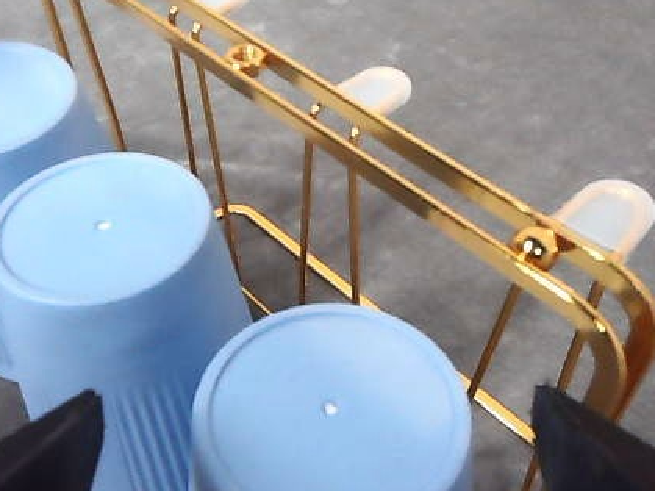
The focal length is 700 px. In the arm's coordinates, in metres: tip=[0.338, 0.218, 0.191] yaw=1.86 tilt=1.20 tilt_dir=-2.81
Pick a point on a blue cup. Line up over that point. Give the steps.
Blue cup: at (330, 469)
Going straight down, the gripper lands at: (329, 460)
Offset right in the image ≈ 0.000 m
Offset up in the image ≈ -0.002 m
Image right, in the arm's axes = (cos(yaw), sin(yaw)) = (cos(1.86), sin(1.86)) = (-0.285, 0.958)
Image up, in the arm's axes = (-sin(yaw), cos(yaw)) = (-0.958, -0.285)
Move = offset right * image right + offset up * image up = 0.000 * (-0.285, 0.958) + (-0.002) * (-0.958, -0.285) = (0.002, 0.001) m
Target = tip + move = (0.338, 0.218) + (0.002, 0.001) = (0.340, 0.219) m
Distance to move = sqrt(0.002^2 + 0.001^2) = 0.002 m
Lined up to begin with (within 0.02 m)? 0.002 < 0.02, so yes
